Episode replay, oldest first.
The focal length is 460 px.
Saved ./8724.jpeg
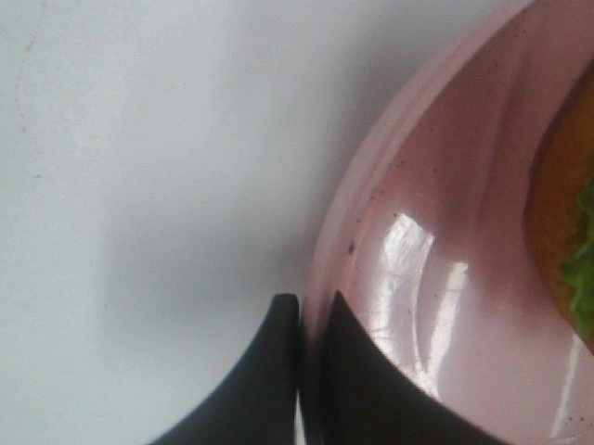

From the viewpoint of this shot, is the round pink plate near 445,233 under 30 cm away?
yep
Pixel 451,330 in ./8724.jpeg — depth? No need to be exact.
15 cm
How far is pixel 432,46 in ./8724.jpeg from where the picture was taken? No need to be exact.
14 cm
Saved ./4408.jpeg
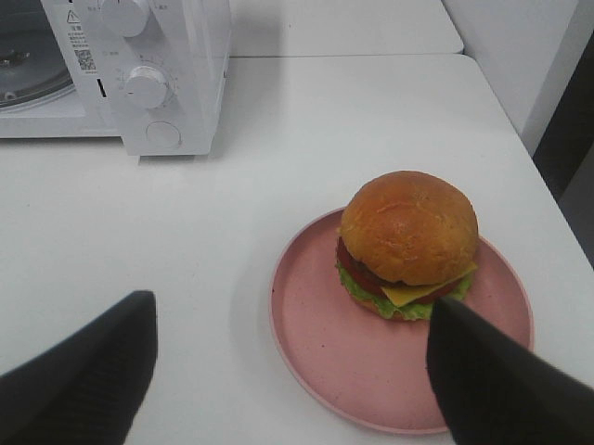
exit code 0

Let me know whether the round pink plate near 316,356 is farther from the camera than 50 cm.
nope
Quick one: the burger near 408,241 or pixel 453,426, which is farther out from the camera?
the burger near 408,241
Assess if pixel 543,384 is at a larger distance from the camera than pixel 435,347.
nope
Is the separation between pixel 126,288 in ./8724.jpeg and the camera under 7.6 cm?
nope
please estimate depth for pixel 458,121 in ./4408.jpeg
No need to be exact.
56 cm
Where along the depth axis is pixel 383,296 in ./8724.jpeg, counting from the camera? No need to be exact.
13 cm
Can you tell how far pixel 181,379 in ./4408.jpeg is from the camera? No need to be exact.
35 cm
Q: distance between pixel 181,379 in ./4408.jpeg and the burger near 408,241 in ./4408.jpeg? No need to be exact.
20 cm
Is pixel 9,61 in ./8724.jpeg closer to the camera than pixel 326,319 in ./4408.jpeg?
yep
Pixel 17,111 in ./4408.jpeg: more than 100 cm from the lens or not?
nope
